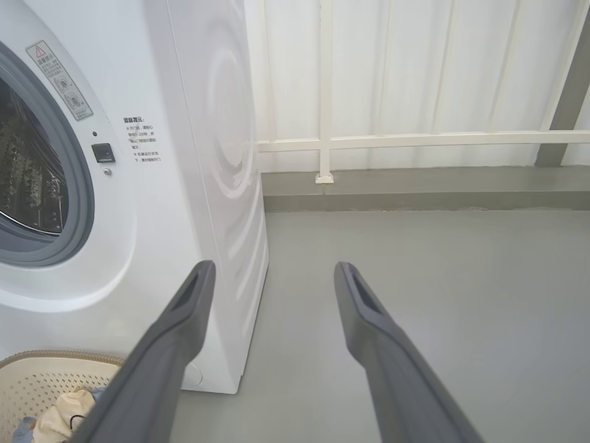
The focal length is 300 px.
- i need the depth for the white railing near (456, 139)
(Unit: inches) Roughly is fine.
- 46 inches
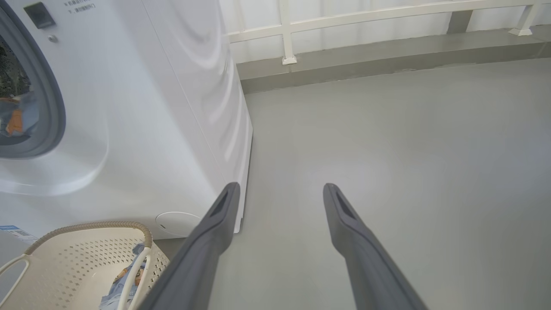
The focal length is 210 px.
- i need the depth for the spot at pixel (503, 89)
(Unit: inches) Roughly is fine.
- 30 inches
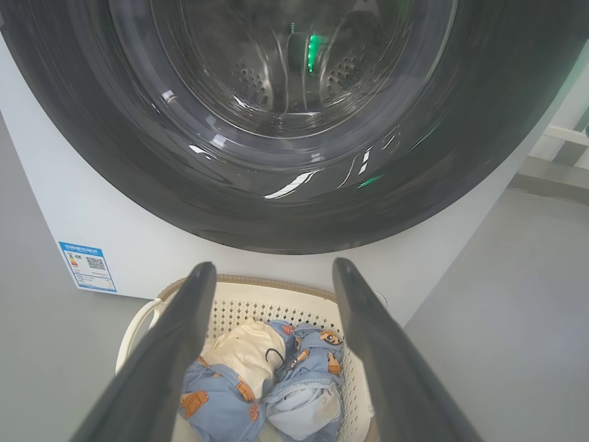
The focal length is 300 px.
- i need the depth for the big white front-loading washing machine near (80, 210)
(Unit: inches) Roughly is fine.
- 16 inches
